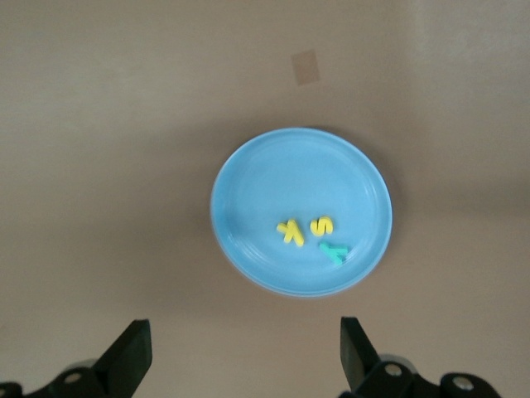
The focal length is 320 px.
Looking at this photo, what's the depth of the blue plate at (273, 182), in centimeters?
35.9 centimeters

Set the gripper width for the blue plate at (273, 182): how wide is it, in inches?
7.7 inches

